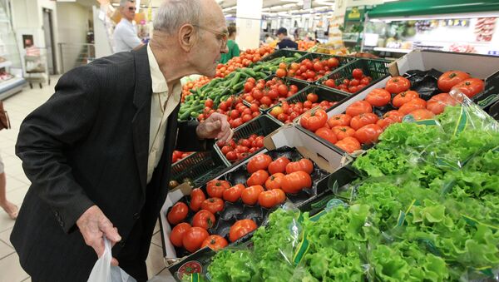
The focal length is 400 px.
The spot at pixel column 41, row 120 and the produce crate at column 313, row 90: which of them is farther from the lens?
It would be the produce crate at column 313, row 90.
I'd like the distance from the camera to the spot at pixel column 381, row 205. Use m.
About 0.897 m from the camera.
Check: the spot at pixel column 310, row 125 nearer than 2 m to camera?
yes
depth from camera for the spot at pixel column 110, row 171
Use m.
About 1.066 m.
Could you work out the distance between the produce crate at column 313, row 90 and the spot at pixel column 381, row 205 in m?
About 1.337 m.
